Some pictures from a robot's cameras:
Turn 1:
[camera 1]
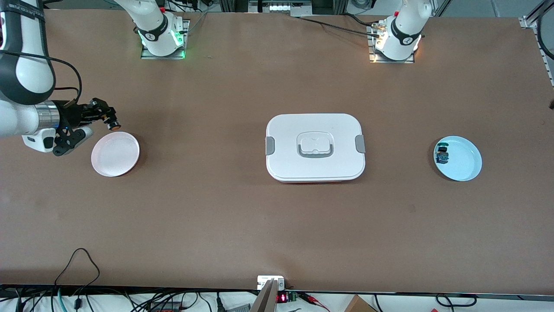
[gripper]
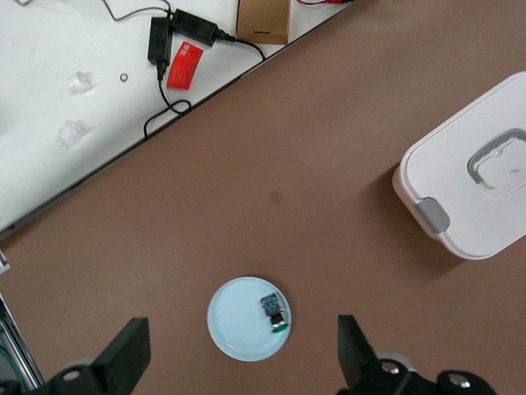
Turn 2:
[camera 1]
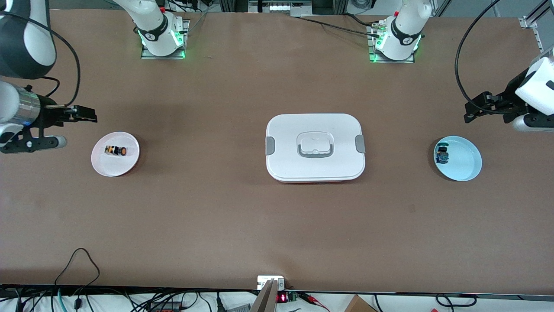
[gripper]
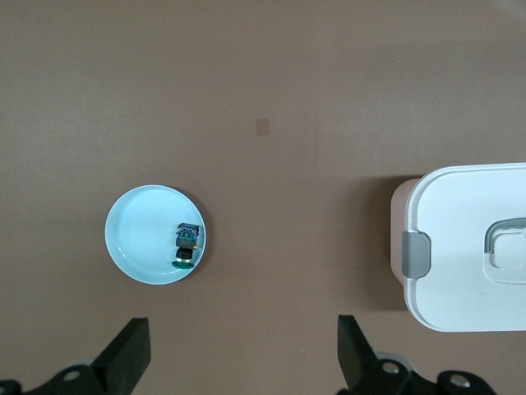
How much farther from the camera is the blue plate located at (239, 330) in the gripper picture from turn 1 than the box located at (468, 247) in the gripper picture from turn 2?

281mm

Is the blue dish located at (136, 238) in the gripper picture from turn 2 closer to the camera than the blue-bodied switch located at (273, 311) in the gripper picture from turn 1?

yes

